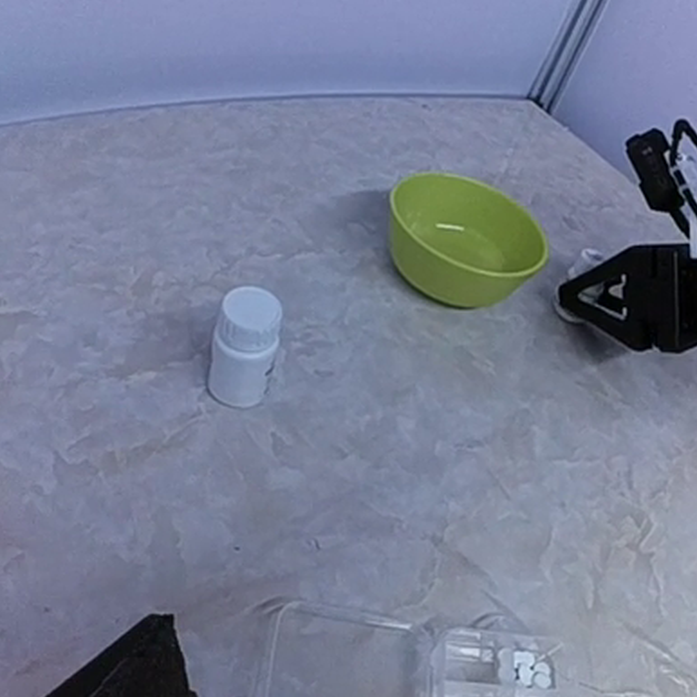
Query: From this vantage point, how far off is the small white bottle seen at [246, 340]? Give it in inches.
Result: 11.2
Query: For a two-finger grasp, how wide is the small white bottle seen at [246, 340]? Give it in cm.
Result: 3.1
